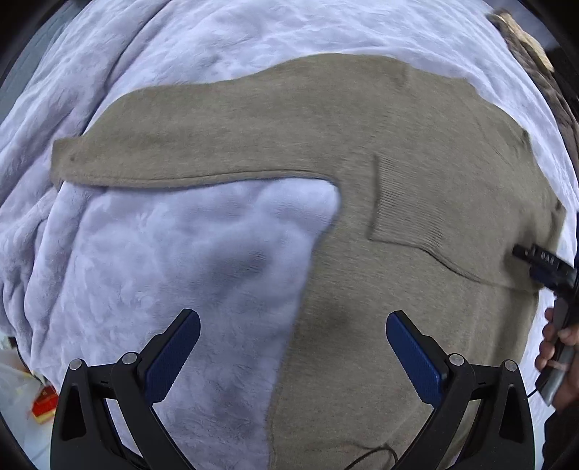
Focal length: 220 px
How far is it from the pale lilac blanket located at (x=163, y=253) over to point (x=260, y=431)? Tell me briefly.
roughly 202 mm
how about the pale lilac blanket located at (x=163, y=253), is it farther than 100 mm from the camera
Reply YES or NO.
YES.
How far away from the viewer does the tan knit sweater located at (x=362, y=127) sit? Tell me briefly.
Somewhere near 174 mm.
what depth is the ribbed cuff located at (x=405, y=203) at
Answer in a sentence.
Its depth is about 171 mm.
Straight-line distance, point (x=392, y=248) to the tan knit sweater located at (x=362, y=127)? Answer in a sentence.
I'd say 110 mm.
